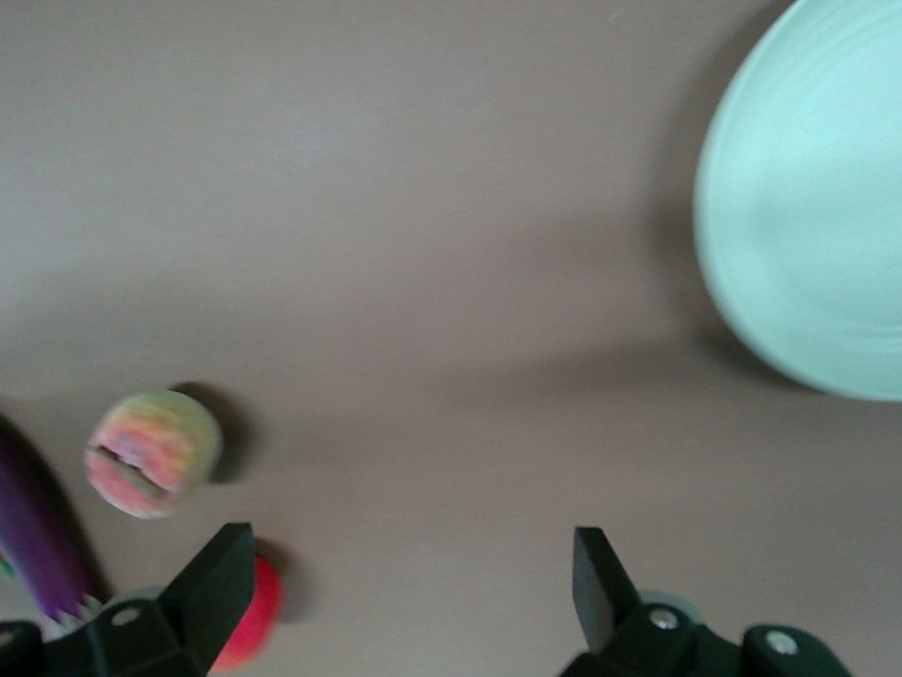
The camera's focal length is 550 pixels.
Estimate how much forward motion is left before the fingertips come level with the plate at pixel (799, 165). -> Still 13.2 centimetres.
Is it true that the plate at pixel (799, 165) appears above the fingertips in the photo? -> Yes.
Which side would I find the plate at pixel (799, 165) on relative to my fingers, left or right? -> The plate at pixel (799, 165)? right.
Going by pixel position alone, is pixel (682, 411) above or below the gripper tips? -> Pixel (682, 411) appears above the gripper tips in the image.
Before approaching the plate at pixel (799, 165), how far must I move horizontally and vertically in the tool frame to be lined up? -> Move the gripper 19.2 centimetres to the right and 13.6 centimetres up.
